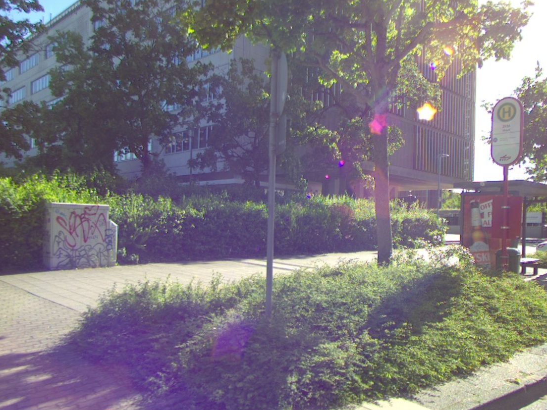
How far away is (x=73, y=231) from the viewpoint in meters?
11.5

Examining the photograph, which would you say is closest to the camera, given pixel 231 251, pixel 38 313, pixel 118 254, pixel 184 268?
pixel 38 313

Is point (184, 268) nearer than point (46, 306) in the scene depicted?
No

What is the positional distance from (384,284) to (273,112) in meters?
2.38

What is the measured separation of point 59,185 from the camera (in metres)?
14.4

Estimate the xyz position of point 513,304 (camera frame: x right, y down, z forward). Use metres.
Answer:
(3.15, 1.26, 6.44)

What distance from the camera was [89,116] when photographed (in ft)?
61.8

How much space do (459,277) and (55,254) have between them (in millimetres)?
8888

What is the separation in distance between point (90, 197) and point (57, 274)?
3.67 meters

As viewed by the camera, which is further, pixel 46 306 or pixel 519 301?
pixel 46 306

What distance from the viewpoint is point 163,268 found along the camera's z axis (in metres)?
12.0

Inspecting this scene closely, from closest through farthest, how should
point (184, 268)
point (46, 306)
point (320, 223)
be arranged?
point (46, 306) < point (184, 268) < point (320, 223)

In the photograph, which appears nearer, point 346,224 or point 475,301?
point 475,301

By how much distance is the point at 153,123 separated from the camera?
20.5 metres

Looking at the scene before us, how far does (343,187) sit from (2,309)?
24083mm

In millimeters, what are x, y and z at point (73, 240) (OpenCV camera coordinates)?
(-4721, 804, 11528)

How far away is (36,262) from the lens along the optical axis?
11.3 metres

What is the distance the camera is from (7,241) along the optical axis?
11023 millimetres

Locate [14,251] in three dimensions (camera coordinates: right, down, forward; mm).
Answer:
(-5890, 1015, 11115)

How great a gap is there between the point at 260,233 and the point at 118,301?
36.1 ft

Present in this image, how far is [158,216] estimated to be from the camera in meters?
13.9

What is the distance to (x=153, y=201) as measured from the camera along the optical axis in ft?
46.9

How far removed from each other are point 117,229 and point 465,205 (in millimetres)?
8643
